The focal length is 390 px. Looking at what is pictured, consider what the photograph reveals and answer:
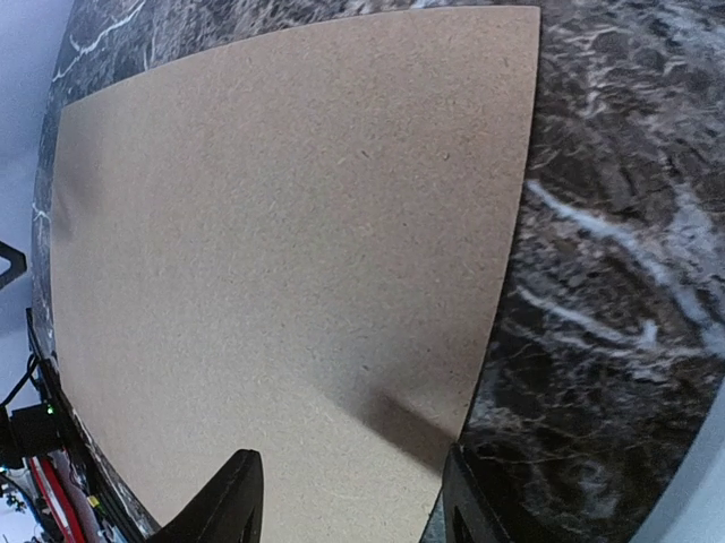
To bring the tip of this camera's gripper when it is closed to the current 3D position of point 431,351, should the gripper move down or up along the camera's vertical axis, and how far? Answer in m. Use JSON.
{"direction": "up", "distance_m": 0.032}

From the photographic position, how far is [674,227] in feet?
0.204

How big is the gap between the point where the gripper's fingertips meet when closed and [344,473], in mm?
27

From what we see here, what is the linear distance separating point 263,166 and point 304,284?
0.043 m

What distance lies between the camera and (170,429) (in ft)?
0.600

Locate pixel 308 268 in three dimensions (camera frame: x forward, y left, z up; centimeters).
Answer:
(11.7, 1.3, 0.1)

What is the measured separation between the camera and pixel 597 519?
7.2cm

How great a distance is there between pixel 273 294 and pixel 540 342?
0.274 ft

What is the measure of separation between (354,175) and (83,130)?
264mm

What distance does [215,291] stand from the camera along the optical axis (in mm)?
145

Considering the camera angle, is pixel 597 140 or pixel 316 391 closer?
pixel 597 140

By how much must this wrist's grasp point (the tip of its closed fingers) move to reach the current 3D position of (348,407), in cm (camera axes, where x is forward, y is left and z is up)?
(2.0, 0.2, 1.1)

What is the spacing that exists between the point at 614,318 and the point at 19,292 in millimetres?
678

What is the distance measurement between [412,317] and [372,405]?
30 mm

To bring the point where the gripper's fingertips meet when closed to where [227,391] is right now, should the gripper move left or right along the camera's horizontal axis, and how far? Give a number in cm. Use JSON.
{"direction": "left", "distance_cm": 5.1}

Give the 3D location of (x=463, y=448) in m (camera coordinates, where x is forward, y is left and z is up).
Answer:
(0.089, -0.028, -0.045)

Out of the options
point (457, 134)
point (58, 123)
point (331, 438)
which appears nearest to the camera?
point (457, 134)

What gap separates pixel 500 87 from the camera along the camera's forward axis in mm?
81

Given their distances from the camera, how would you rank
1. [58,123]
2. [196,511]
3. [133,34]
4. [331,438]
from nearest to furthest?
[196,511] → [331,438] → [133,34] → [58,123]

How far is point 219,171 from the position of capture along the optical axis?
13.9 centimetres

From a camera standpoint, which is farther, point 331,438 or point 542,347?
point 331,438

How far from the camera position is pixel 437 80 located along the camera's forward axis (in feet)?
0.295

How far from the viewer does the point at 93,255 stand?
228 millimetres

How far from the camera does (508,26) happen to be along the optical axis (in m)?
0.077

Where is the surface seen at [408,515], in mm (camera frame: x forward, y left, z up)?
(104, -18, -76)

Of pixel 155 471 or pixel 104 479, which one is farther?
pixel 104 479

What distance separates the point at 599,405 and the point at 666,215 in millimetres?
45
